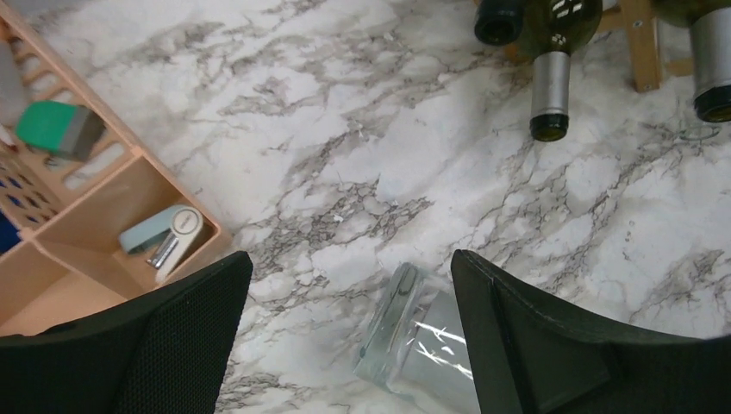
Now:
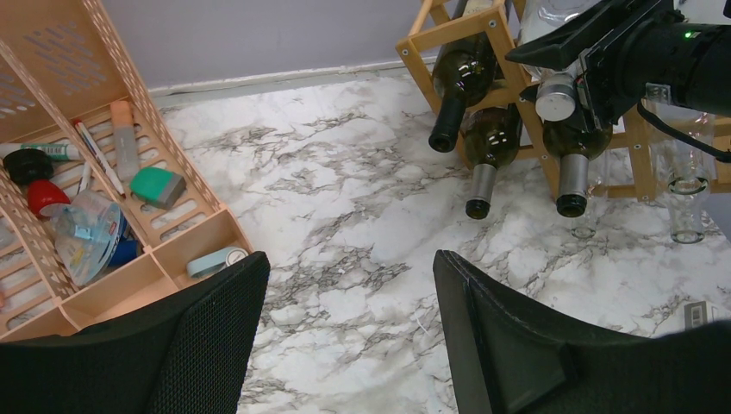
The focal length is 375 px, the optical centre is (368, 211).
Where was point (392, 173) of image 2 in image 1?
[397, 71]
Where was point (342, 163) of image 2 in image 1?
[324, 64]
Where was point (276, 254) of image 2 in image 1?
[245, 206]
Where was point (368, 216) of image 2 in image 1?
[368, 136]
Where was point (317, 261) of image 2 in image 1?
[303, 209]
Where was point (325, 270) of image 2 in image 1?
[315, 220]
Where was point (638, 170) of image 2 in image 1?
out of view
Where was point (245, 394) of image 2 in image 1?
[227, 397]
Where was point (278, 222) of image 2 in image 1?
[243, 159]
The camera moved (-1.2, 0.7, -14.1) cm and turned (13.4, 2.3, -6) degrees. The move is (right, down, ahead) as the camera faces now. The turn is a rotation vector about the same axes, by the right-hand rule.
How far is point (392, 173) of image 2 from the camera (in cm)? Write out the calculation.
Same point in image 1: (397, 71)
Lens distortion: small
Corrected for the turn = (397, 71) rotated by (-13.4, -2.3, 6) degrees = (390, 167)
Disparity in y = 167 - 173 = -6 px, too small to triangulate
Depth by eye ≈ 55.2 cm
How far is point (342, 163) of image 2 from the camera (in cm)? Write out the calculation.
Same point in image 1: (324, 64)
Lens distortion: small
Corrected for the turn = (324, 64) rotated by (-13.4, -2.3, 6) degrees = (322, 153)
Disparity in x = 322 - 342 = -20 px
Pixels from centre = 322 - 368 = -46 px
Depth = (focal length · move right - pixels from centre · move ahead) / disparity = (375 · (-1.2) - (-46) · (-14.1)) / (-20) = (-450 - 648.6) / (-20) = -1098.6 / (-20) = 54.9 cm
